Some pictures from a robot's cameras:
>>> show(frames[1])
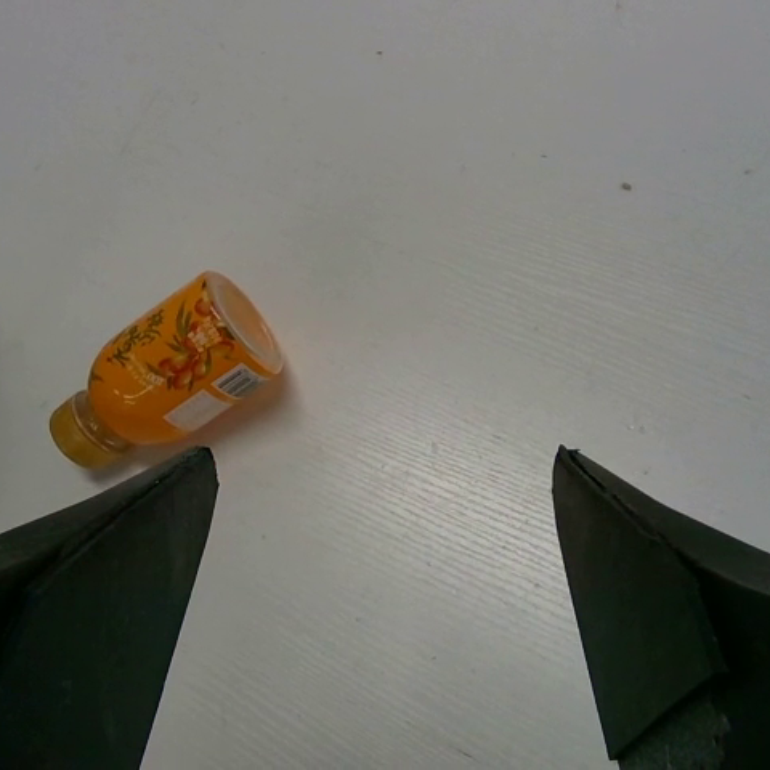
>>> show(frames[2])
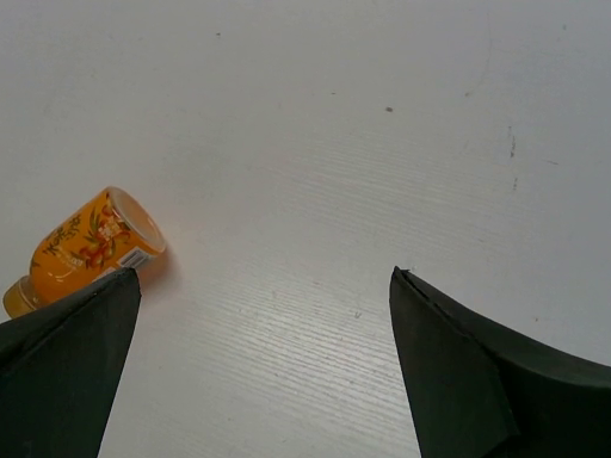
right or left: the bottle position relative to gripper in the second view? left
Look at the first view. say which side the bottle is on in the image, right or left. left
